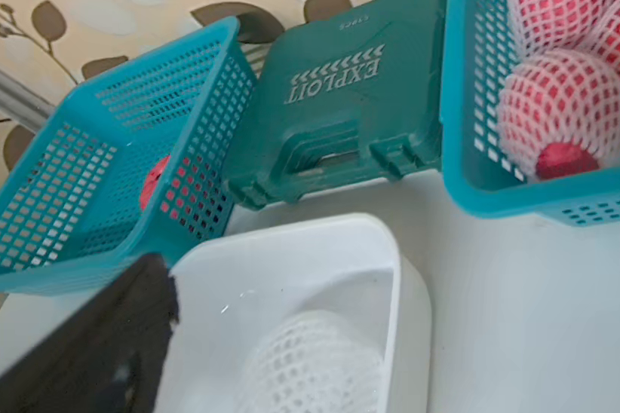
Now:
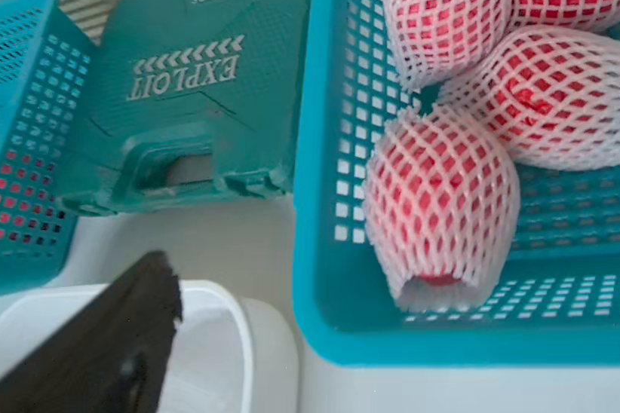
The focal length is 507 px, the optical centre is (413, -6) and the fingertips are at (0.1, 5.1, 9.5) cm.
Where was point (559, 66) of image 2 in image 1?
out of view
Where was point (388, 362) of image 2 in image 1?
[528, 204]
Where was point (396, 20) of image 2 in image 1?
out of view
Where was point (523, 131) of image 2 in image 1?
out of view
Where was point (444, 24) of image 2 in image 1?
out of view
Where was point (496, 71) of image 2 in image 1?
[605, 25]
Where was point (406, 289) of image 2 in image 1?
[539, 163]
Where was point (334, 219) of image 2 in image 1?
[474, 135]
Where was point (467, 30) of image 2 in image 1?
out of view
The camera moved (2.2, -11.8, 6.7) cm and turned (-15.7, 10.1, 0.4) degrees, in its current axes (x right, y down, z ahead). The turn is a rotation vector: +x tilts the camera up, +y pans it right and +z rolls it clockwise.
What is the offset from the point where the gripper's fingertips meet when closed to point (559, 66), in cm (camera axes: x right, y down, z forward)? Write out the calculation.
In image 1: out of view, so can't triangulate
Depth: about 26.3 cm
Right of the camera: about 7.5 cm
Down from the camera: about 3.5 cm
Offset = (right, down, depth) - fingertips = (7.5, 3.5, 26.3) - (0.1, 5.1, 9.5) = (7.4, -1.6, 16.8) cm
Between the fingers? no
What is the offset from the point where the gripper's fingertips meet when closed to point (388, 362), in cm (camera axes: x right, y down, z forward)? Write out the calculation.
In image 1: (528, 204)
Lens distortion: small
With the camera's turn undone = (528, 204) rotated by (15.7, -10.1, -0.4) degrees = (432, 51)
Disparity in y = 51 - 362 = -311 px
Pixels from centre = 51 - (-6) = 57 px
Depth = (focal length * move down - pixels from centre * move ahead) / disparity = (507 * (-11.8) - 57 * 6.7) / (-311) = (-5982.6 - 381.9) / (-311) = -6364.5 / (-311) = 20.5 cm
Right of the camera: about -1.1 cm
Down from the camera: about 13.9 cm
Offset = (right, down, depth) - fingertips = (-1.1, 13.9, 20.5) - (0.1, 5.1, 9.5) = (-1.2, 8.8, 11.0) cm
Between the fingers? no
